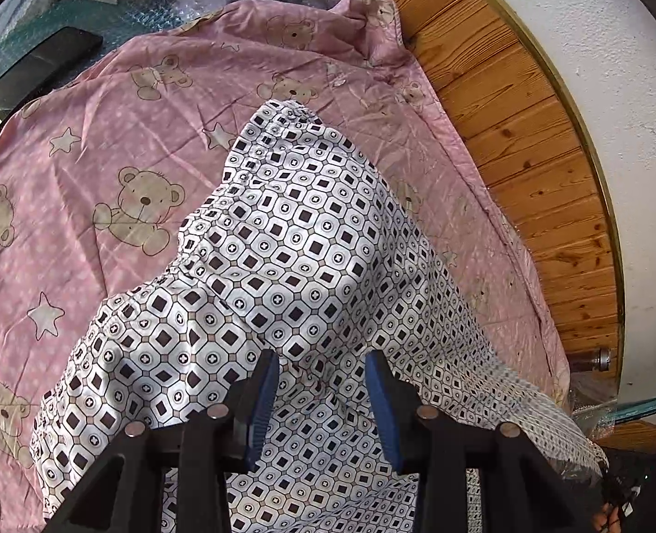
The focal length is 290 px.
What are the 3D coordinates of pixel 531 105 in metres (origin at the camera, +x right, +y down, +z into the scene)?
(0.283, -0.227, 0.273)

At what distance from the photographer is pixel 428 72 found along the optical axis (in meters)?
0.32

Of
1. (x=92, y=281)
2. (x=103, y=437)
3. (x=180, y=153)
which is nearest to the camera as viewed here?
(x=103, y=437)

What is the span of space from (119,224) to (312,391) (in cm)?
16.4

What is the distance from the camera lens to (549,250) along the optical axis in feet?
1.43

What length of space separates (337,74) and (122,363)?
0.34 metres

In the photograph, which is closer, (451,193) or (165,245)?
(165,245)

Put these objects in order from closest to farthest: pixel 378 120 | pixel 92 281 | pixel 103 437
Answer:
pixel 103 437, pixel 92 281, pixel 378 120

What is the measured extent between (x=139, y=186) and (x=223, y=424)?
0.530 ft

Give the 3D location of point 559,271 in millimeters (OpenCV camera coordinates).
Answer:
(485, 1, 452)

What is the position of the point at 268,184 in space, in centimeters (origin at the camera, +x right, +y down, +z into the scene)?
(-3.9, -5.4, 17.9)

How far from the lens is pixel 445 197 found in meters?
0.34

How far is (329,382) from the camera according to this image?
0.589 feet

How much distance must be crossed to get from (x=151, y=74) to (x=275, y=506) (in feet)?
1.11

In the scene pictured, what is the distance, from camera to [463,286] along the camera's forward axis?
31.9 cm

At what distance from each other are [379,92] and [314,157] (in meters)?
0.22

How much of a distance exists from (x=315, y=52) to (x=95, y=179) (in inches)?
10.83

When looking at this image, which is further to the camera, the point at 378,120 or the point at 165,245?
the point at 378,120

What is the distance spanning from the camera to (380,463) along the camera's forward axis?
0.610ft

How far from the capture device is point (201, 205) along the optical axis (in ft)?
0.58

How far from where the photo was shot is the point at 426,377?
217 mm

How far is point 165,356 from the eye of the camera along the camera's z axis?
0.379 ft

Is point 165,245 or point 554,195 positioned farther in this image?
point 554,195
